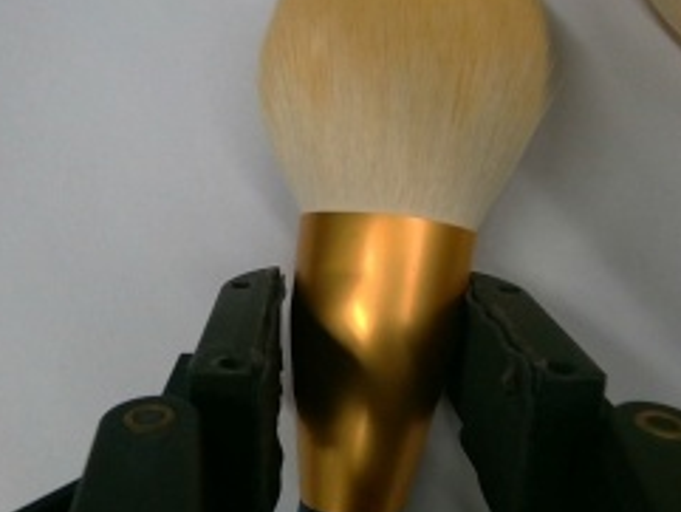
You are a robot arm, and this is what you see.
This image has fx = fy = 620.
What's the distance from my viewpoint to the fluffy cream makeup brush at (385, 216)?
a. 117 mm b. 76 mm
b
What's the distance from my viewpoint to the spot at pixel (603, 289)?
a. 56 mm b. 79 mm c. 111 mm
c
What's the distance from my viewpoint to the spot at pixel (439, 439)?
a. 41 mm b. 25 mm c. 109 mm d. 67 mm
c
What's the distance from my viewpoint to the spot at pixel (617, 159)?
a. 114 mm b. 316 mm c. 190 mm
a
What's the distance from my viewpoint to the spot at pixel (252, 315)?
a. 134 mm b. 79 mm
b
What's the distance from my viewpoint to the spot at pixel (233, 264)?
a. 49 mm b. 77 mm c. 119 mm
c
